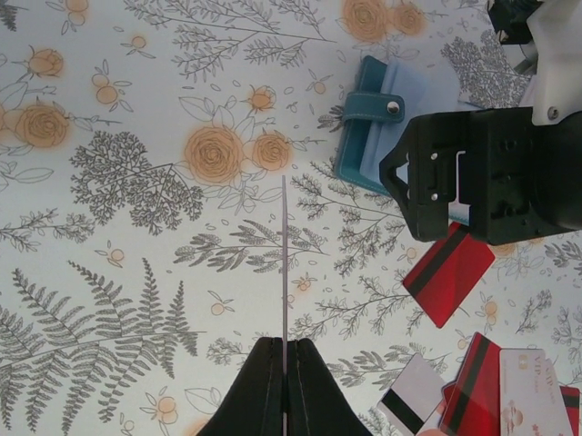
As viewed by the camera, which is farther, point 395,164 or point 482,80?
point 482,80

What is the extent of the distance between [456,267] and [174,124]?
0.821ft

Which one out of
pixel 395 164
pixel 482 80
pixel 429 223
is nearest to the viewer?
pixel 429 223

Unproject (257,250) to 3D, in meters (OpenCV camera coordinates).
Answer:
(-0.023, 0.023, 0.275)

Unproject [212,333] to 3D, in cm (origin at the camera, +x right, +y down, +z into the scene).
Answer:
(-5.2, 7.7, 26.0)

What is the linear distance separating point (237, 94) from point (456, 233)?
0.697 ft

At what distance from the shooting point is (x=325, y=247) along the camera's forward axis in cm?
29.3

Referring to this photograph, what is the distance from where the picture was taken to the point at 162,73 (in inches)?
10.25

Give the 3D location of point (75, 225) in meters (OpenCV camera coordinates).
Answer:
(-0.132, 0.005, 0.236)

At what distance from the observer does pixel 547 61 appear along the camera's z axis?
17.9 centimetres

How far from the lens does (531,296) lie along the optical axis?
14.16 inches

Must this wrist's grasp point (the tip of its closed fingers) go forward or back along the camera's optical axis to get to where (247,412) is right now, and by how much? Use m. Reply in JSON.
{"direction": "back", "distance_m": 0.036}

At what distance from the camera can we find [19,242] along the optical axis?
8.86 inches

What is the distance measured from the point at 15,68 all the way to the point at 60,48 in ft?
0.09

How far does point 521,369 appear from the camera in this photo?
1.141 ft

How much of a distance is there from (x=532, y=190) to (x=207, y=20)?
9.08 inches

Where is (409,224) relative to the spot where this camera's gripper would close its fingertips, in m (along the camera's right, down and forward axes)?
(0.067, -0.030, 0.126)

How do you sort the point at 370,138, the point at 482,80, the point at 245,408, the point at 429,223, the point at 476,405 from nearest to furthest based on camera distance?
the point at 245,408
the point at 429,223
the point at 370,138
the point at 476,405
the point at 482,80

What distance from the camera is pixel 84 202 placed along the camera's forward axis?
0.24 metres

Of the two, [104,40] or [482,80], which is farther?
[482,80]

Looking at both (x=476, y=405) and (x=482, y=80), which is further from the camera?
(x=482, y=80)

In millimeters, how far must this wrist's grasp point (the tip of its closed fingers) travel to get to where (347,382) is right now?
219

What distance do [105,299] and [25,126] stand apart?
11.5cm

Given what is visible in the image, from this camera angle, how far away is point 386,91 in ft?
0.99

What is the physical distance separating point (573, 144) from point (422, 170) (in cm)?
6.3

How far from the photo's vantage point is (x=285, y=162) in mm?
287

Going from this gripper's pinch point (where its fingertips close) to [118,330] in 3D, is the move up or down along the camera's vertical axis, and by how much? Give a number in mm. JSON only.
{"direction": "down", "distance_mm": 36}
